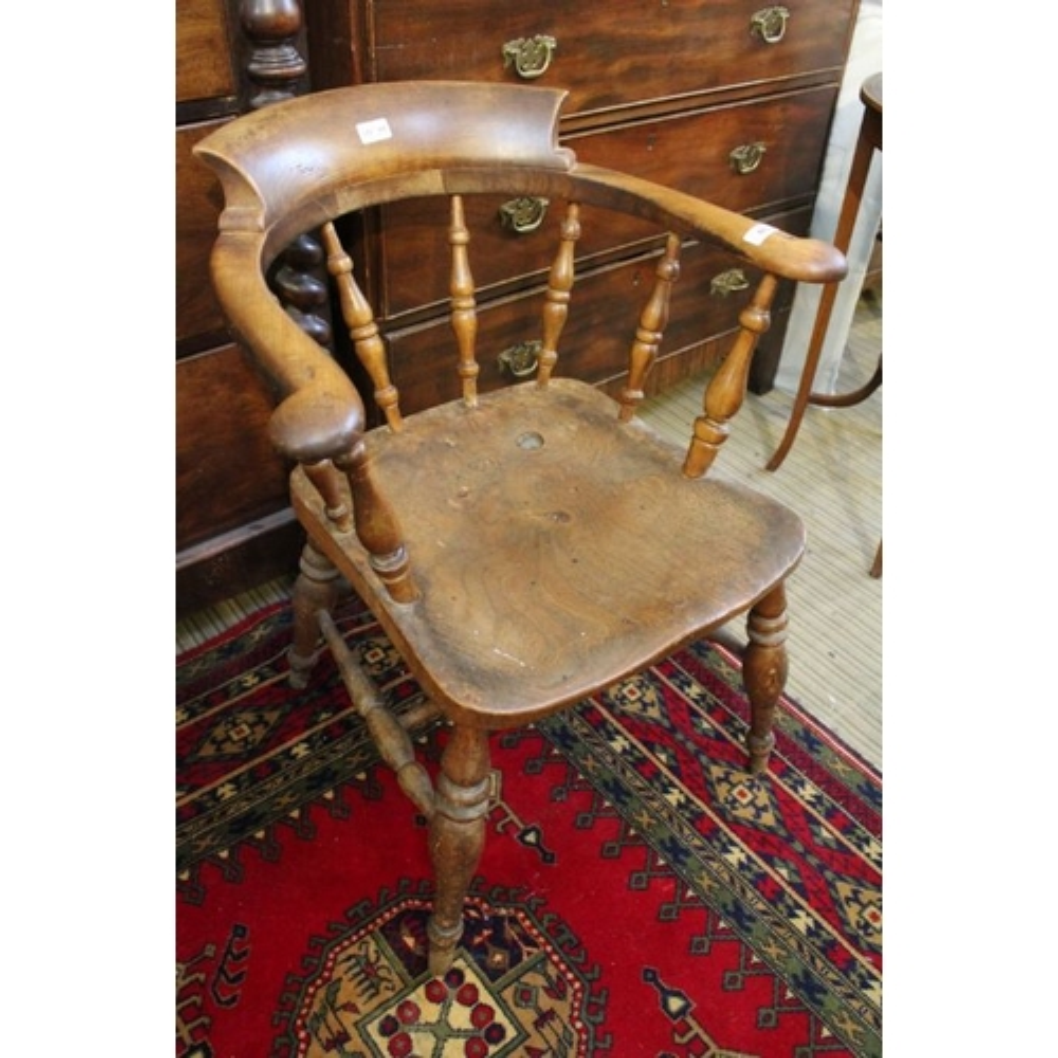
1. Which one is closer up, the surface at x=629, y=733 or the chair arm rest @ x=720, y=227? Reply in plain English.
Measured from the camera, the closer of the surface at x=629, y=733 and the chair arm rest @ x=720, y=227 is the chair arm rest @ x=720, y=227.
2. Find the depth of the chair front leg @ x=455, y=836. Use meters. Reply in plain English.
The chair front leg @ x=455, y=836 lies at roughly 1.77 m from the camera.
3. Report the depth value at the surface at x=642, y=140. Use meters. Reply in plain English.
The surface at x=642, y=140 appears at a camera distance of 2.32 m.
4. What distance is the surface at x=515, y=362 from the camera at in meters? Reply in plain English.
The surface at x=515, y=362 has a depth from the camera of 2.34 m.
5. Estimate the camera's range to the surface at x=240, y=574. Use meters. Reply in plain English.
The distance from the camera to the surface at x=240, y=574 is 2.35 m.
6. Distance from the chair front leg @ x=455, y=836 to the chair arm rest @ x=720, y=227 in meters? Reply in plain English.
The distance from the chair arm rest @ x=720, y=227 to the chair front leg @ x=455, y=836 is 0.85 m.
